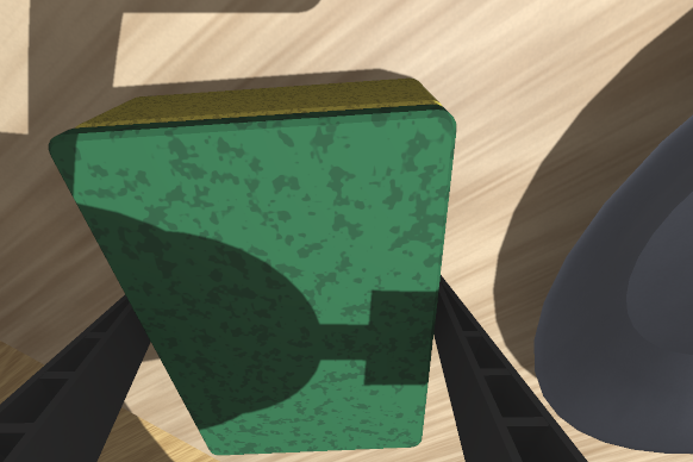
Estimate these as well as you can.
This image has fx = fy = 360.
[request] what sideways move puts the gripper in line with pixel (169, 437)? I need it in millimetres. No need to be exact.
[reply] 75mm to the left
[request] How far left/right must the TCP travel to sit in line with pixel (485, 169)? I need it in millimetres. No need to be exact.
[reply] 54mm to the right
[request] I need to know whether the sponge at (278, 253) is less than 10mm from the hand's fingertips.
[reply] no
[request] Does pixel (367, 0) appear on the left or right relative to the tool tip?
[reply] right
